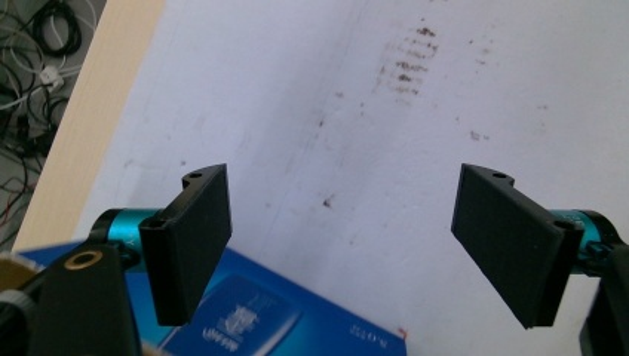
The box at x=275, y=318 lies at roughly 22.7 cm from the camera.
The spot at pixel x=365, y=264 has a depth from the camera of 29.9 cm.
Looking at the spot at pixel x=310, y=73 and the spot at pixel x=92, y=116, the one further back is the spot at pixel x=92, y=116.
